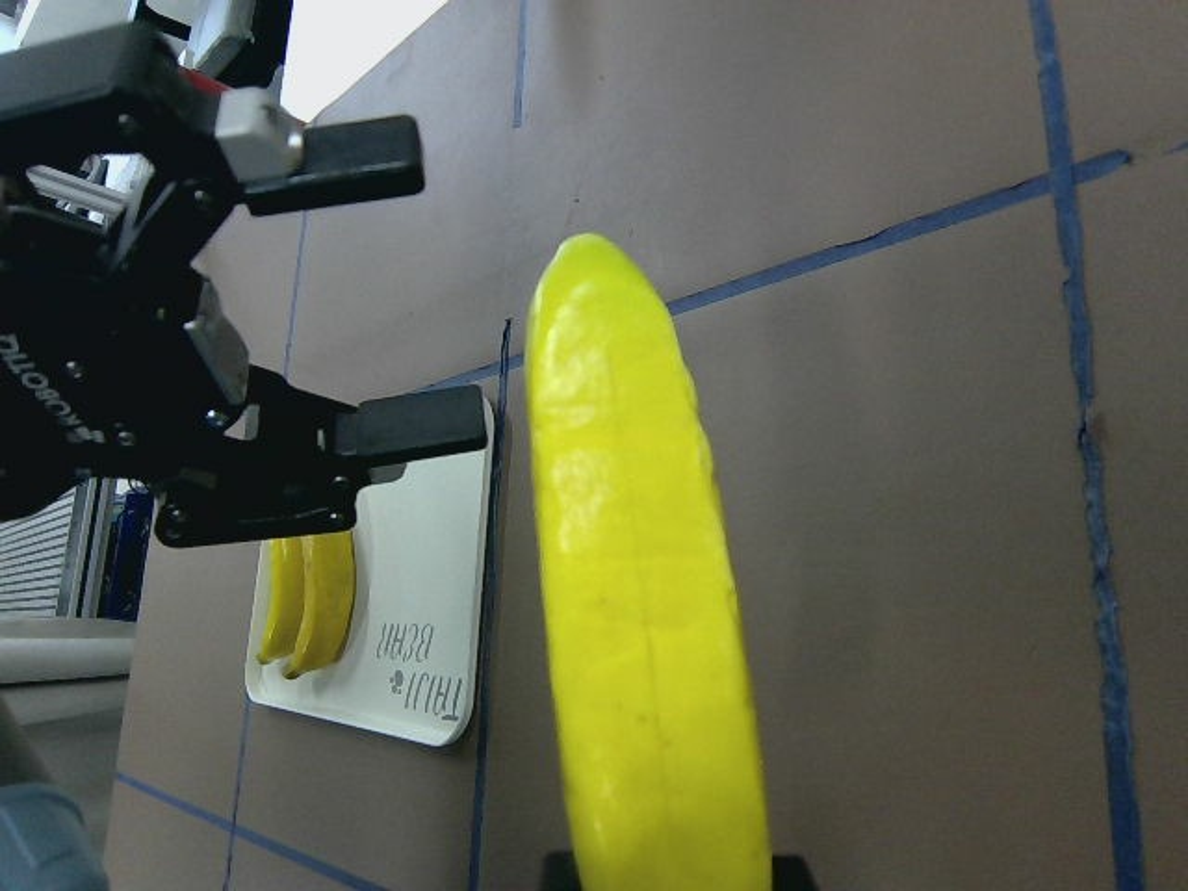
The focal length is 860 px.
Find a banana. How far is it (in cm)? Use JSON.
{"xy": [658, 734], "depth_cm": 11.4}
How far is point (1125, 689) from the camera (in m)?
0.327
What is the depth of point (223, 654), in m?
0.947
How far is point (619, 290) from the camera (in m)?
0.136
